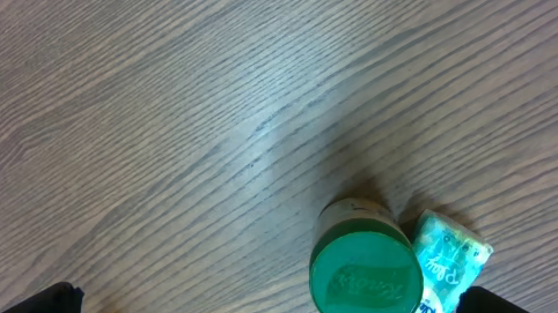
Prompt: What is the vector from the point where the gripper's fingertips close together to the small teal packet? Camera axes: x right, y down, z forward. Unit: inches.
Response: (4.8, 1.1, 6.7)

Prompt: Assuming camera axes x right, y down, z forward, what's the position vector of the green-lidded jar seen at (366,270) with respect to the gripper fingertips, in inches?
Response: (2.0, 1.0, 4.7)

